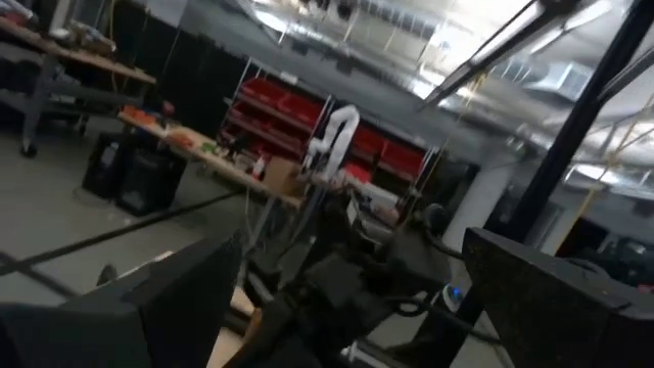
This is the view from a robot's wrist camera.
Question: Give the depth of the spot at (x=368, y=24) relative to the camera. Give it in feet. No need to be exact.
Answer: About 15 feet.

Question: Let me know the depth of the spot at (x=398, y=33). Give it in feet. No need to be exact.
Answer: Maybe 15 feet.

Question: distance camera the spot at (x=482, y=57)
Give it in feet. No need to be exact.
Answer: It's about 9 feet away.

